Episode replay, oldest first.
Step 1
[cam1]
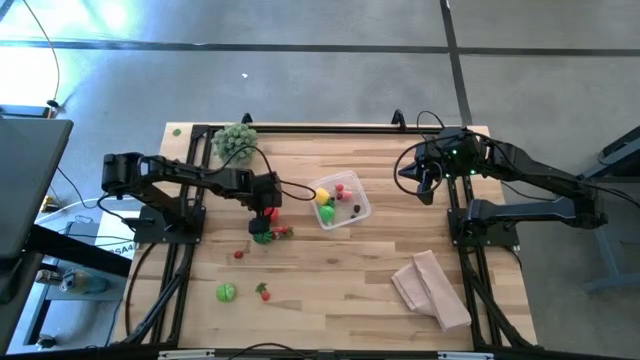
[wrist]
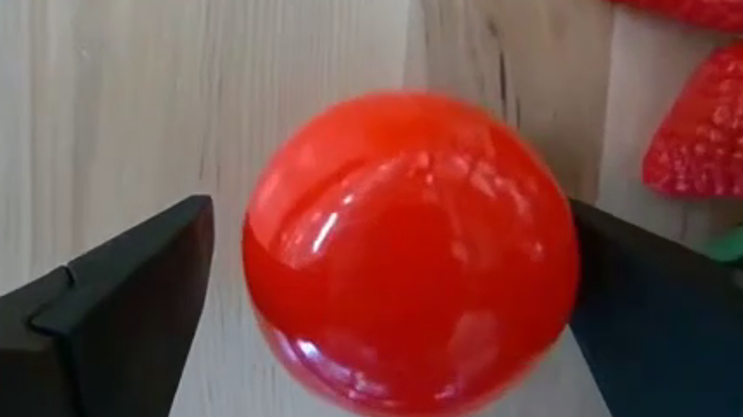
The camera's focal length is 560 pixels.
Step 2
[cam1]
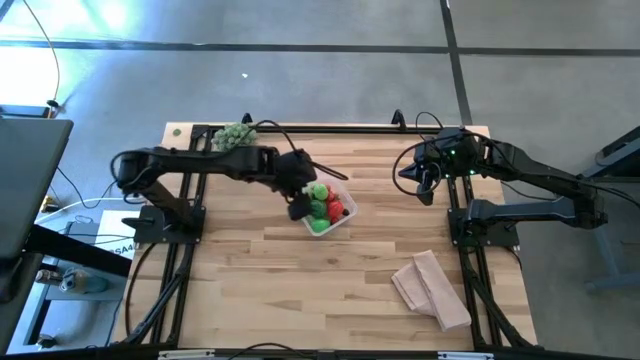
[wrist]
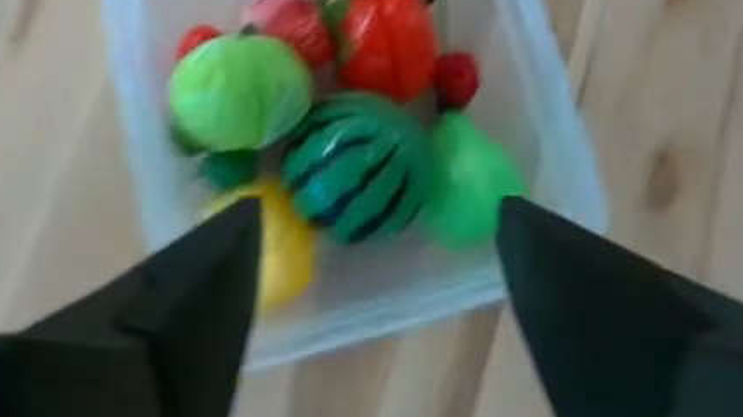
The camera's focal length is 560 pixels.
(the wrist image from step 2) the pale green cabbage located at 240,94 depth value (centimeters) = 21
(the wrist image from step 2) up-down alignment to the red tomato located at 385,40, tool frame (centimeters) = up: 1
